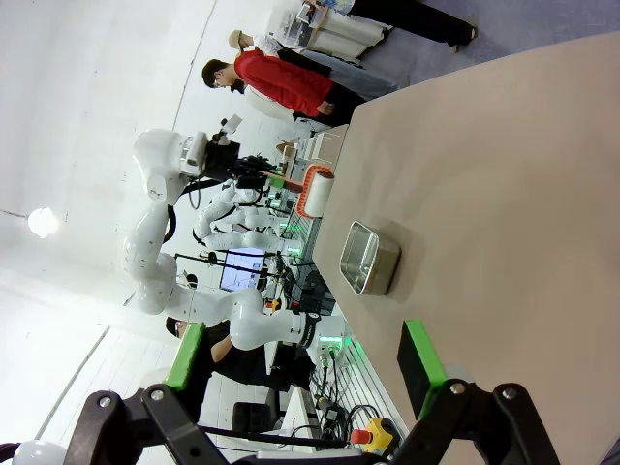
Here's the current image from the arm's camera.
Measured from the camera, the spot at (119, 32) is 3.44 m away.
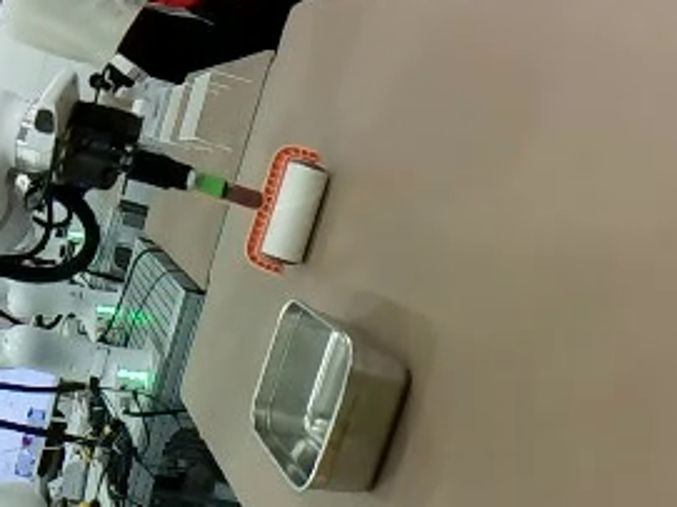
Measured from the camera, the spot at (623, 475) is 0.44 m away.
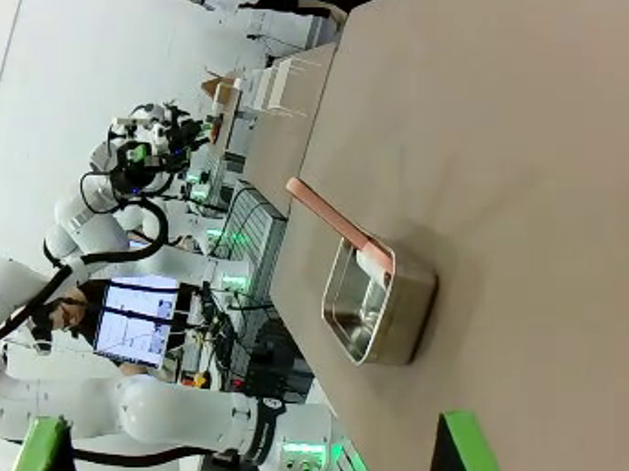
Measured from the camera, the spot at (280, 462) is 1.16 m away.
